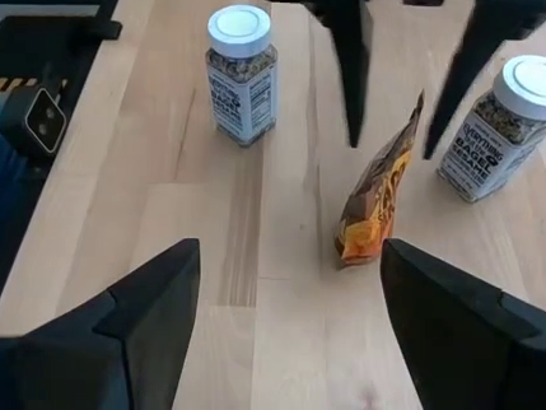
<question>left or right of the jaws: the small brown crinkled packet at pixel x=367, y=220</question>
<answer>right</answer>
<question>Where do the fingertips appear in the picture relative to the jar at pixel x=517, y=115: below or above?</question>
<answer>below</answer>
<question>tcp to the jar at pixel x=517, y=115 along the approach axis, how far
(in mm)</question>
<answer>156</answer>
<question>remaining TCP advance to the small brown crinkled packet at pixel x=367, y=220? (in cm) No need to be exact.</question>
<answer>12</answer>
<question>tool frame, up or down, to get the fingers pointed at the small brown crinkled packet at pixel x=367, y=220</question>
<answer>down</answer>
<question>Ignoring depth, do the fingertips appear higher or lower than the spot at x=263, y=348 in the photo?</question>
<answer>higher</answer>
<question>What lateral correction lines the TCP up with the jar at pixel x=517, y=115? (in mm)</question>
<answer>right: 155</answer>
